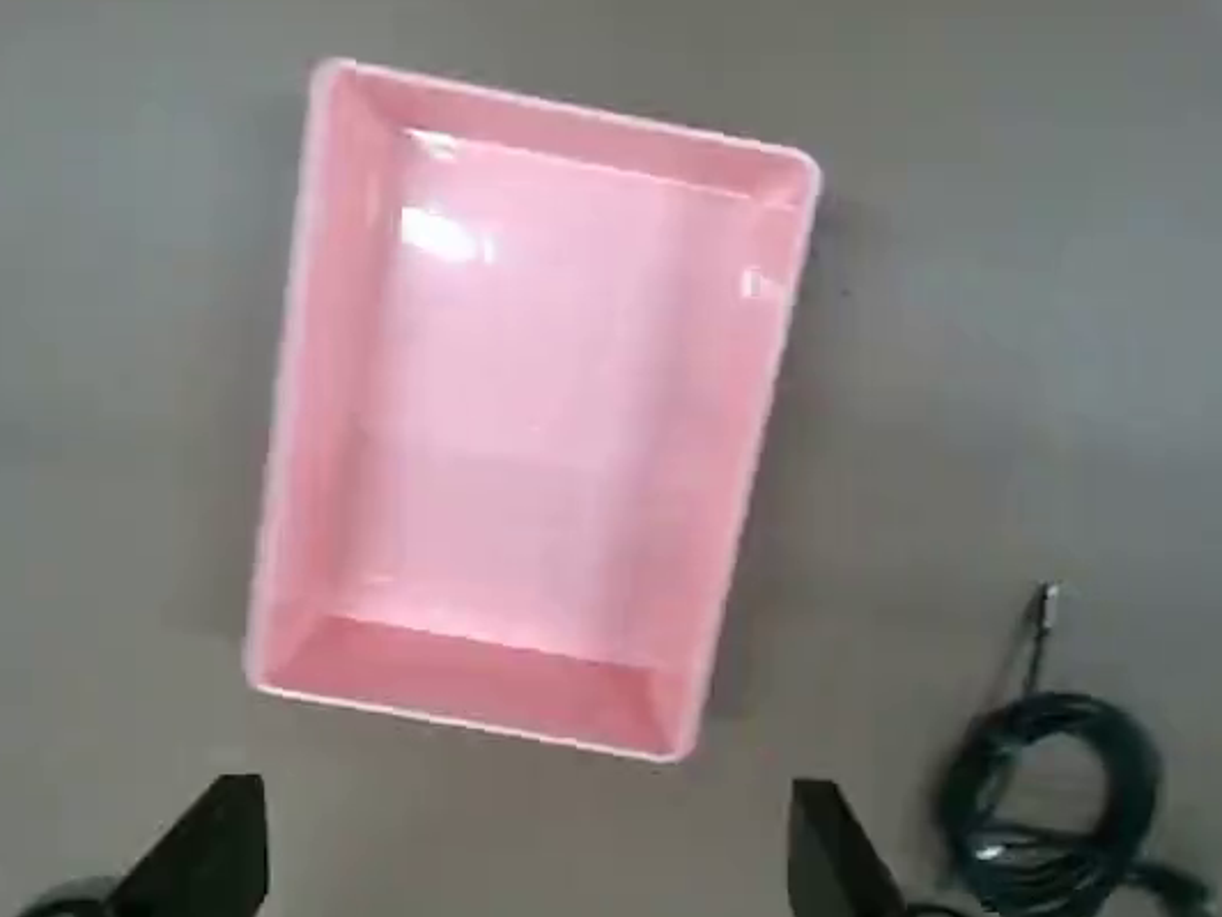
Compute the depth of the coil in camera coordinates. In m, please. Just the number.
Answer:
0.585
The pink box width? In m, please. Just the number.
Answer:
0.249
